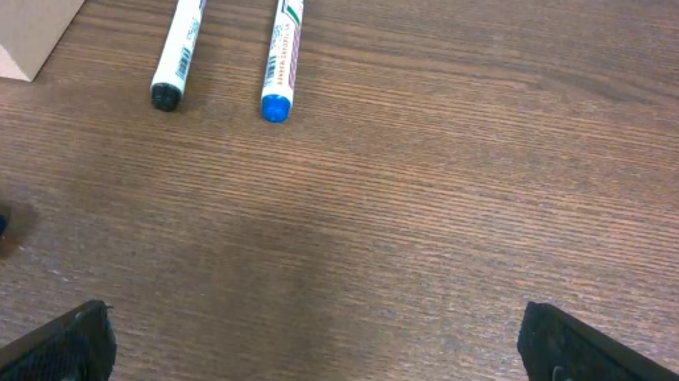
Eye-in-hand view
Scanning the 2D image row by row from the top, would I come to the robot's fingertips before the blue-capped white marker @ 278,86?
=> no
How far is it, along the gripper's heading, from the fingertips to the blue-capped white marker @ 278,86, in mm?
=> 137
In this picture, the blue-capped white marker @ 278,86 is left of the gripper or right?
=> left
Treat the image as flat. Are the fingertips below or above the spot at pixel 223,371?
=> above
